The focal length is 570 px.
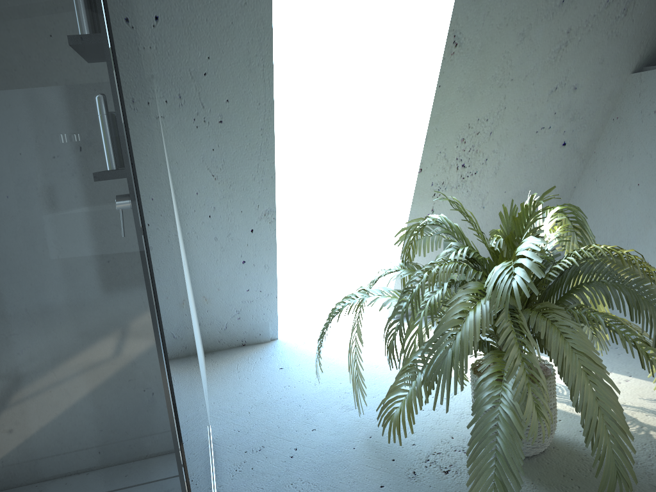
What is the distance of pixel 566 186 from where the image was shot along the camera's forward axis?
9.69 feet

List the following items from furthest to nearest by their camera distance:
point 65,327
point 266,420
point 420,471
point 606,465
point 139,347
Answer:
point 266,420, point 420,471, point 606,465, point 139,347, point 65,327

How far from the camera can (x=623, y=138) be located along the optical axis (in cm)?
261

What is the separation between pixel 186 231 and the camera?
98.3 inches

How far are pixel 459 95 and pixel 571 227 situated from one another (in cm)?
74

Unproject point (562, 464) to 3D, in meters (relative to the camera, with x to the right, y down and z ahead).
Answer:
(0.74, 0.69, 1.80)

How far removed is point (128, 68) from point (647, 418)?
79.6 inches

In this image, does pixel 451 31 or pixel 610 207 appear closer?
pixel 451 31

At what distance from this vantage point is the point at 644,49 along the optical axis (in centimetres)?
243

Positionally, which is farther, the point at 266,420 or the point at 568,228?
the point at 266,420

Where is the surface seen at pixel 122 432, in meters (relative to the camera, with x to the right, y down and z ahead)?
(-0.30, 0.27, 0.83)

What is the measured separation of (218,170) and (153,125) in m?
0.79

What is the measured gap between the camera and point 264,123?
220cm

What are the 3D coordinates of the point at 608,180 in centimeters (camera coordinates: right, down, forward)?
(135, -31, 275)

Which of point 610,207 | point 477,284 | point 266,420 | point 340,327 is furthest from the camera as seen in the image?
point 340,327

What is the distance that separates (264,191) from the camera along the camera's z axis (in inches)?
96.4

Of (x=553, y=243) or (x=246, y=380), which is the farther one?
(x=246, y=380)

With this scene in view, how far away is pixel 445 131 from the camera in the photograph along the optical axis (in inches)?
97.3

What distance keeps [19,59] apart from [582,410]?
147 centimetres

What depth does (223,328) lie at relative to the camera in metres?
3.06

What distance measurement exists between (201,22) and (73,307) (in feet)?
4.48

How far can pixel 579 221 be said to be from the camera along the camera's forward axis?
6.36 ft

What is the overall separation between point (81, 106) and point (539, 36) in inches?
78.4
